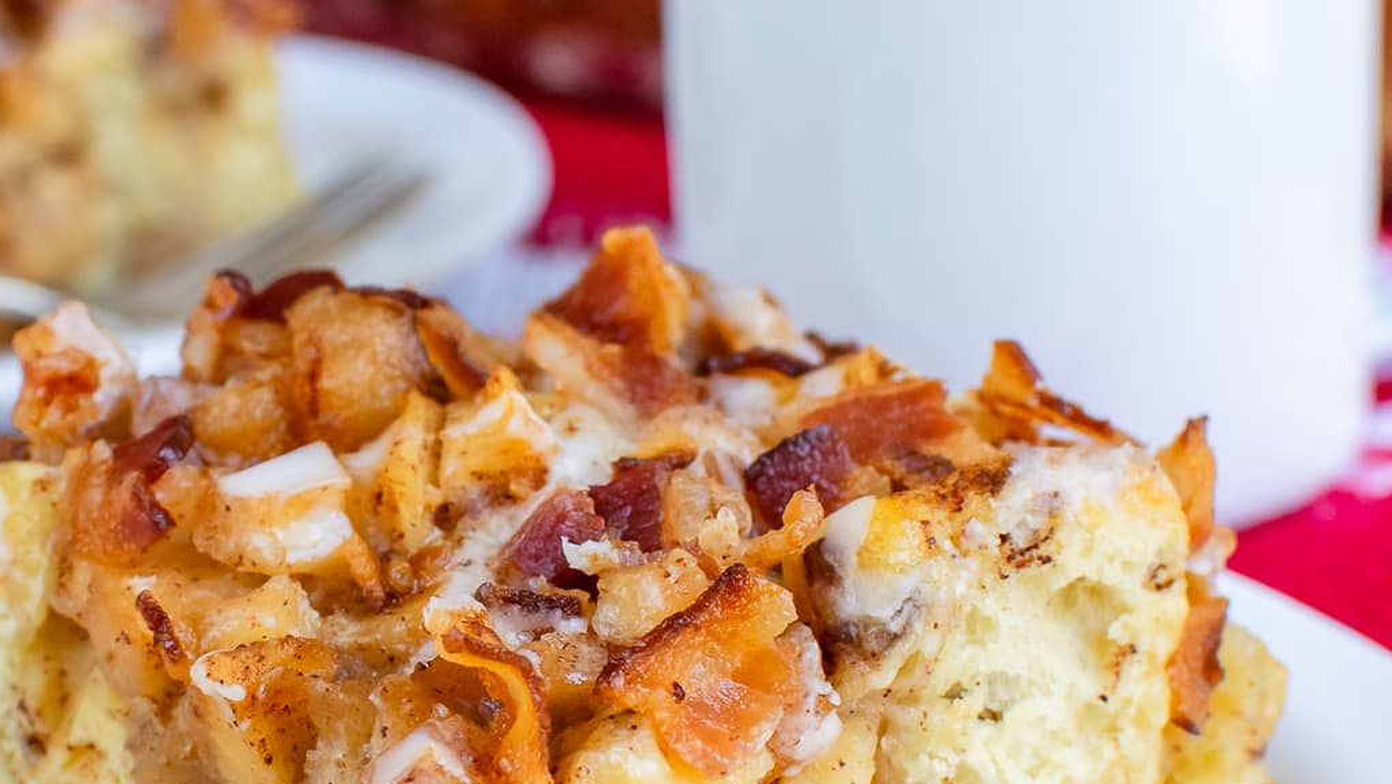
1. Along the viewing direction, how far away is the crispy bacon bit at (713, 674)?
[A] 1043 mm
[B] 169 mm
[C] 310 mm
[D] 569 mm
C
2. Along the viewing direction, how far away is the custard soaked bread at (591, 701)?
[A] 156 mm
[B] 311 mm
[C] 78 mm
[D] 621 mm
B
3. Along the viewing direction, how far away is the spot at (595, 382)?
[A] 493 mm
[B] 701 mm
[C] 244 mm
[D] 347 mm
D
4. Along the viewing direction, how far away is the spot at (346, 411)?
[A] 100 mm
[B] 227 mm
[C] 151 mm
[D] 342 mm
D
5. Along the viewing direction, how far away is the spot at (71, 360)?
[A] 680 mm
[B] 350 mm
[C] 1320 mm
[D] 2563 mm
B
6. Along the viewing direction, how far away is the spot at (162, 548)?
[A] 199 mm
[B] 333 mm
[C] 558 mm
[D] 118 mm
B
